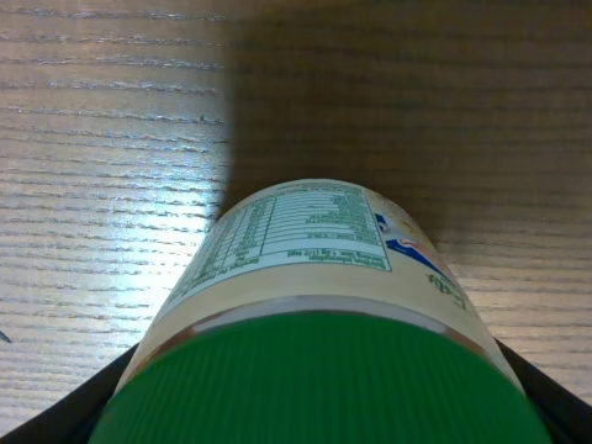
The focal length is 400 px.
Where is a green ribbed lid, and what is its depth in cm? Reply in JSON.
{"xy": [322, 378], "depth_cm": 4.6}
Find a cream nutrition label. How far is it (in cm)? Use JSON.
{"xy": [306, 223], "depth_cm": 7.6}
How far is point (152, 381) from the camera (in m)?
0.052
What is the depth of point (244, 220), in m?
0.087
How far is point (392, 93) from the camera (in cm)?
9.8
